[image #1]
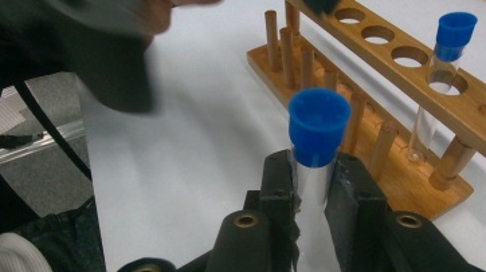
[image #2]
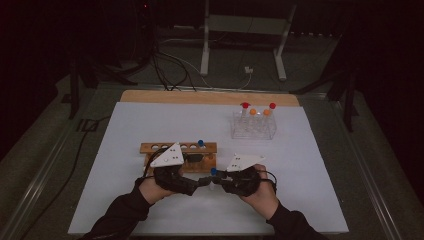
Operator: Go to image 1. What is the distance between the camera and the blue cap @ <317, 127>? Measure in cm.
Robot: 6.3 centimetres
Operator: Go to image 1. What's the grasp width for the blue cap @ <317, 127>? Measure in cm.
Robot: 1.3 centimetres
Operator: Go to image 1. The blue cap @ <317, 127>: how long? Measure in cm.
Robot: 1.9 centimetres
